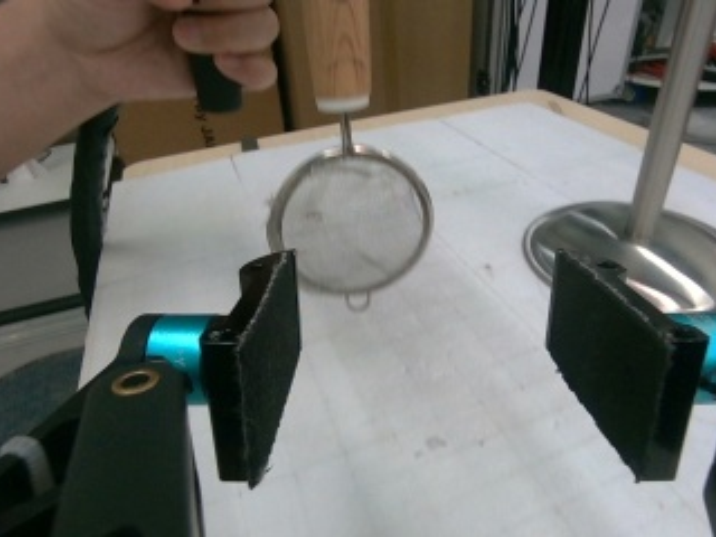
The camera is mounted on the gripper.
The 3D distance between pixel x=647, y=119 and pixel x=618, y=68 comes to 31.0 cm.
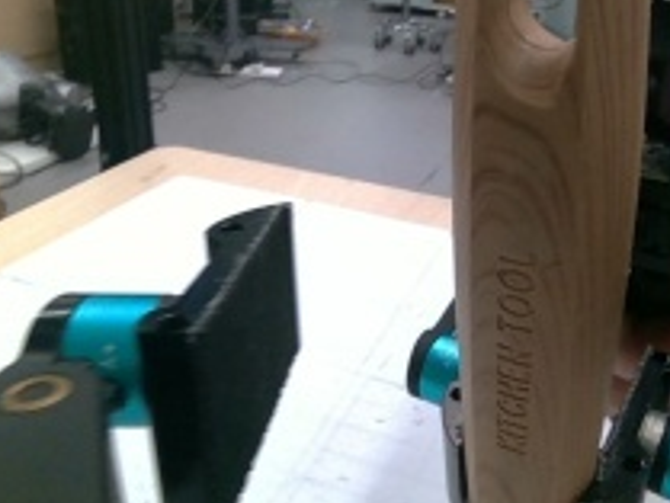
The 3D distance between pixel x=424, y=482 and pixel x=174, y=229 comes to 30.2 cm.
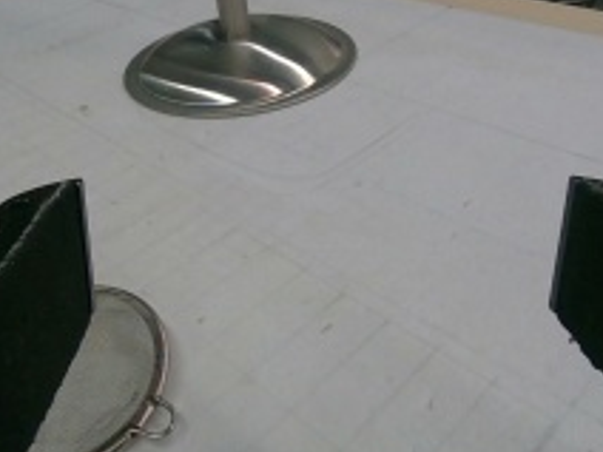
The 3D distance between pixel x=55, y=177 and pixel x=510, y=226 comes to 21.0 cm.
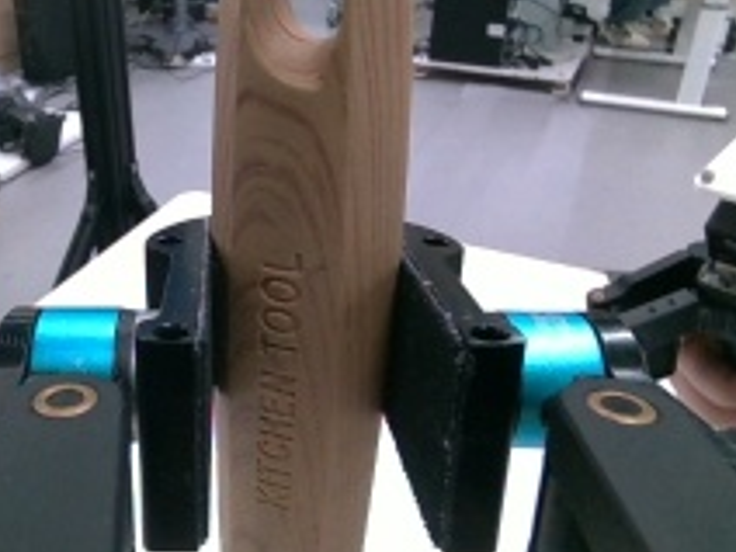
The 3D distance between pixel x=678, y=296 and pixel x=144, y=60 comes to 342.6 cm.
